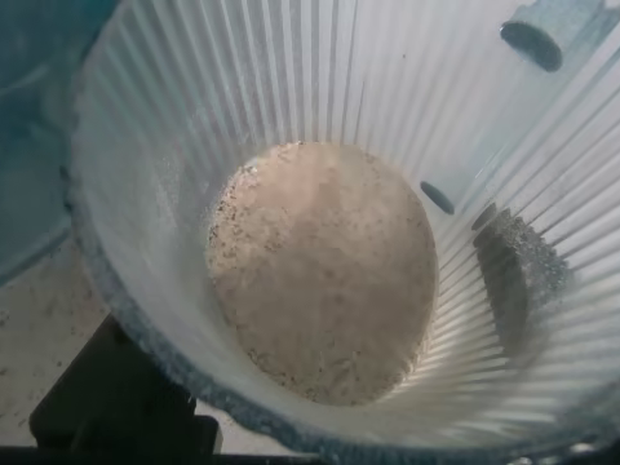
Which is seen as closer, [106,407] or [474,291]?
[106,407]

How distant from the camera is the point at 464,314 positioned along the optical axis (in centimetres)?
14.2

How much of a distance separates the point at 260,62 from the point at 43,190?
75 millimetres

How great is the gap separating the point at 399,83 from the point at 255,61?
1.88 inches

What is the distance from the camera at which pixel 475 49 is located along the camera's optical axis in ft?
0.396

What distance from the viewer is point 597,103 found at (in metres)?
0.106

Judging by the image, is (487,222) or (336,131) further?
(336,131)

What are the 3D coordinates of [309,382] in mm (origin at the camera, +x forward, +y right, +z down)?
(139, 0, 50)

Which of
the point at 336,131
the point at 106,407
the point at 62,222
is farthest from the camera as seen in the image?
the point at 336,131

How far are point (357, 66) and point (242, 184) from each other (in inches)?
2.24

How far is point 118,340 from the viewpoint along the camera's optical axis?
0.081m

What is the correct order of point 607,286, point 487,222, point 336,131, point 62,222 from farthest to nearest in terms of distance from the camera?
point 336,131 → point 487,222 → point 62,222 → point 607,286

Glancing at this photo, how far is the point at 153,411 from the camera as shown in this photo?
72 millimetres

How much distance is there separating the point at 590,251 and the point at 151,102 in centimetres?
11.6

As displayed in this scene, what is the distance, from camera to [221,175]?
0.146 metres

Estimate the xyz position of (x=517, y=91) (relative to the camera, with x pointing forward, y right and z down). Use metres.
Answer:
(0.120, 0.060, -0.041)

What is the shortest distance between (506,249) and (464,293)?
0.022m

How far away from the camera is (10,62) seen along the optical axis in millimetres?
138

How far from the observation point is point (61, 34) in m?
0.134

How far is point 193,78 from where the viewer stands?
11.2 centimetres

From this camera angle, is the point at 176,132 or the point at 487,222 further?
the point at 487,222

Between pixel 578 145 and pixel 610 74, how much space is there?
0.018 metres

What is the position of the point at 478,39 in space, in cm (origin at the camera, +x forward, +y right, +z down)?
(11.8, 4.8, -5.5)
